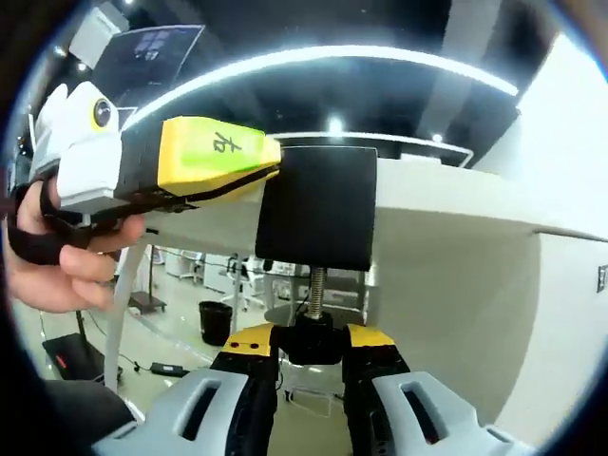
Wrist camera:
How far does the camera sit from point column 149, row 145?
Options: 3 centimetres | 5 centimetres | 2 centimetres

5 centimetres

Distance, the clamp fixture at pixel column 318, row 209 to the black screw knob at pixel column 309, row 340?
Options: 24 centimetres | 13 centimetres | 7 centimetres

7 centimetres

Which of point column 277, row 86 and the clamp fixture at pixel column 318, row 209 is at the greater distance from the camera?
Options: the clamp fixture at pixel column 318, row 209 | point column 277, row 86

point column 277, row 86

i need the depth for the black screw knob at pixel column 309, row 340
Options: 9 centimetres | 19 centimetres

9 centimetres

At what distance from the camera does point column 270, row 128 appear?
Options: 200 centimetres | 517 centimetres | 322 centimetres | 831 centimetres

322 centimetres

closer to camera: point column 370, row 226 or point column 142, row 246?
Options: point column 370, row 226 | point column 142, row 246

point column 370, row 226

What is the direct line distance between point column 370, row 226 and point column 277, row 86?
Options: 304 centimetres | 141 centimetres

304 centimetres

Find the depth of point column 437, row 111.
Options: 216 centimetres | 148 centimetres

216 centimetres

